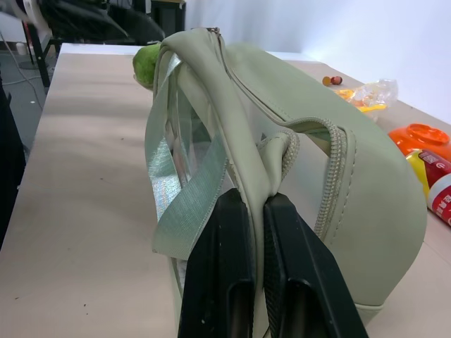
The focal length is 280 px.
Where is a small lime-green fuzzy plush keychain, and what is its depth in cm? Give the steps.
Location: (144, 60)
Edge pixels: (141, 83), (147, 46)
Size in pixels = sqrt((147 - 141)**2 + (83 - 46)**2) = 37 px
Physical size ~ 3.5 cm
Depth = focal length * physical size / size in pixels = 280 * 3.5 / 37 = 26.5 cm
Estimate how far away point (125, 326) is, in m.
0.18
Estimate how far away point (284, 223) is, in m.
0.07
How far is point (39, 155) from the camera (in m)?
0.32
